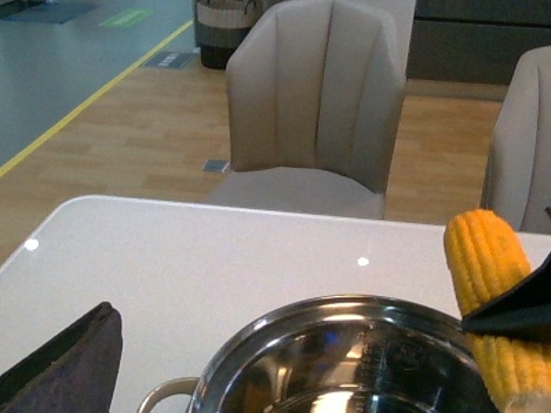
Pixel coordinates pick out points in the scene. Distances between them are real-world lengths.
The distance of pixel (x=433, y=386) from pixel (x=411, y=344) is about four centimetres.
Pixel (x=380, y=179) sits one hundred forty-six centimetres from the camera.
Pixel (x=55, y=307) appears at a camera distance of sixty-five centimetres.
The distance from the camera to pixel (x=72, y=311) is sixty-four centimetres.
